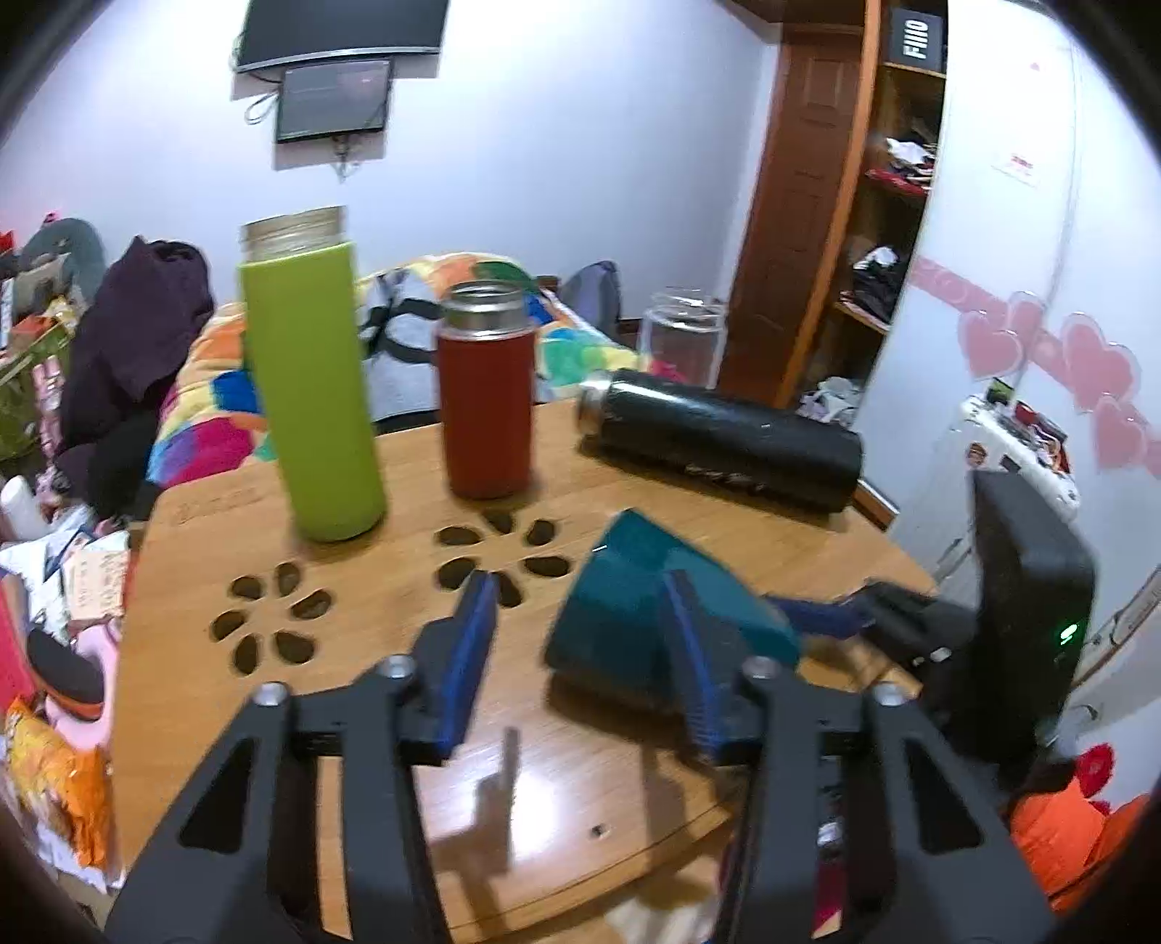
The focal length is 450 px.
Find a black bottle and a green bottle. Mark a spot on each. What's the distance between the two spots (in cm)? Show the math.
Black bottle: pixel (726, 444), depth ≈ 29.0 cm
Green bottle: pixel (313, 385), depth ≈ 18.5 cm
Difference in the image plane ≈ 22.8 cm
Depth difference = 29.0 - 18.5 = 10.5 cm
Distance = sqrt(difference in the image plane^2 + depth difference^2) = sqrt(22.8^2 + 10.5^2) = 25.1 cm
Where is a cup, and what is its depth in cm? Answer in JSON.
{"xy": [625, 618], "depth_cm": 14.0}
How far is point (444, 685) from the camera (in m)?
0.074
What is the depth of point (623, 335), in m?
2.297
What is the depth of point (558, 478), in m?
0.309
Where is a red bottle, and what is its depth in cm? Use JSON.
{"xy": [485, 393], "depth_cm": 23.7}
